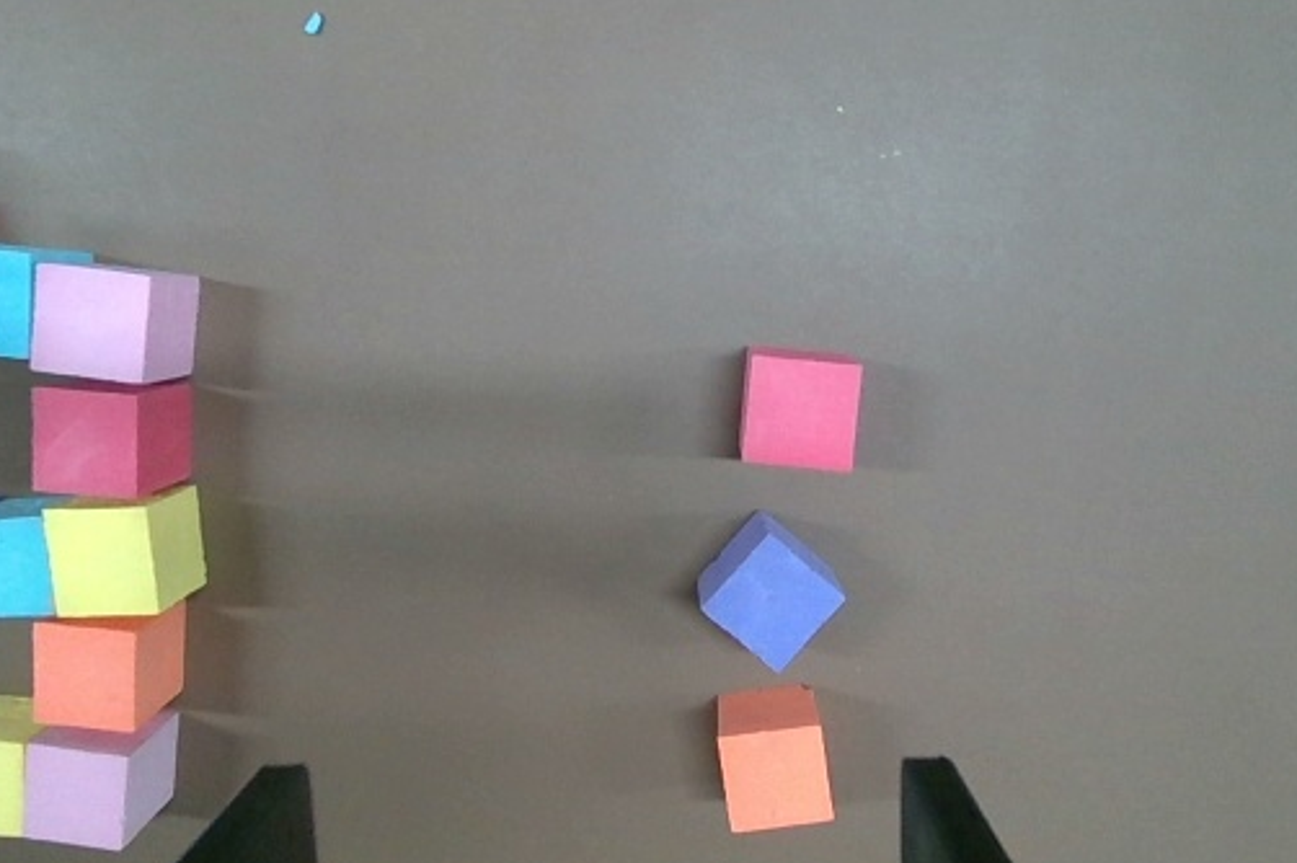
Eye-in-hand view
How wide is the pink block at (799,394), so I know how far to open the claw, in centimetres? 5.9 centimetres.
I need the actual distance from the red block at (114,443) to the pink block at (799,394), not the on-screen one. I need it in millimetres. 373 millimetres.
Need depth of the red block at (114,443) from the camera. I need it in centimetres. 54.1 centimetres.
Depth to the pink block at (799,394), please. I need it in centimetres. 53.5 centimetres.
